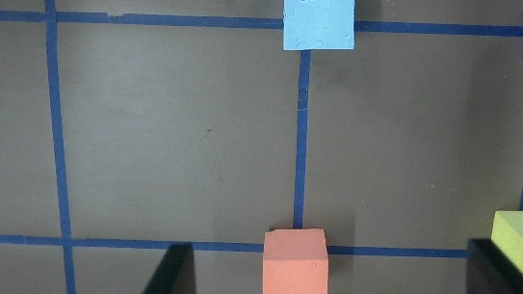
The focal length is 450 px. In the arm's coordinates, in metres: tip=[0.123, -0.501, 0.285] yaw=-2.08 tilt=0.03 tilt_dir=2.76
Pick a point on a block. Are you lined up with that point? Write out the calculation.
Block: pixel (296, 267)
Where the gripper would land: (306, 105)
Gap right in the image ≈ -0.013 m
Gap up in the image ≈ -0.146 m
Image right, in the arm's axes = (cos(yaw), sin(yaw)) = (cos(-2.08), sin(-2.08)) = (-0.487, -0.873)
Image up, in the arm's axes = (-sin(yaw), cos(yaw)) = (0.873, -0.487)
Move = gap right × image right + gap up × image up = -0.013 × (-0.487, -0.873) + (-0.146) × (0.873, -0.487) = (-0.121, 0.082) m
Target = tip + move = (0.123, -0.501) + (-0.121, 0.082) = (0.002, -0.419) m
Length of the move = √((-0.121)² + 0.082²) = 0.146 m
Lined up (within 0.02 m)? 0.146 ≥ 0.02, so no
